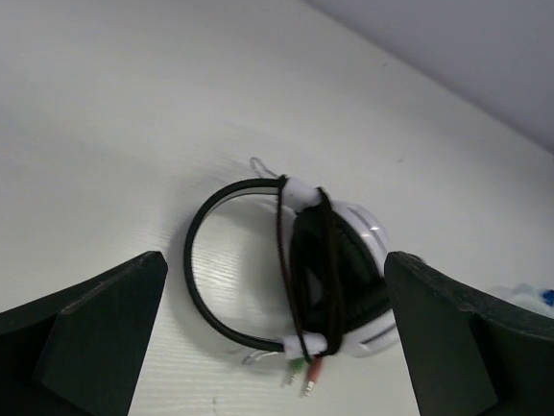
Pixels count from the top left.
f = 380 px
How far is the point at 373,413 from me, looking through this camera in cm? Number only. 36.7
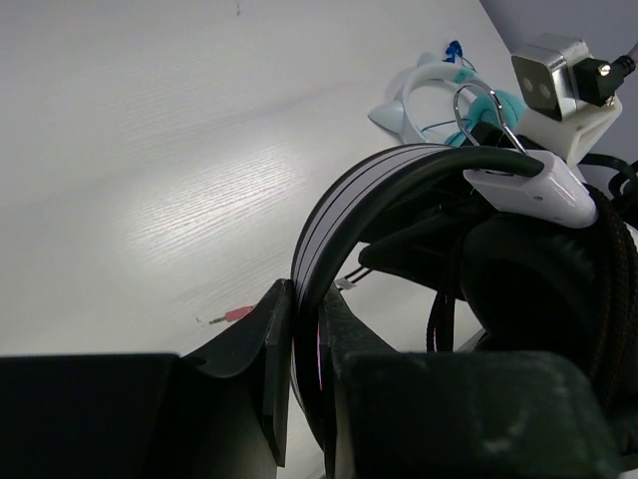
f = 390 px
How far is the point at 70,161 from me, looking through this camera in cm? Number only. 37.0
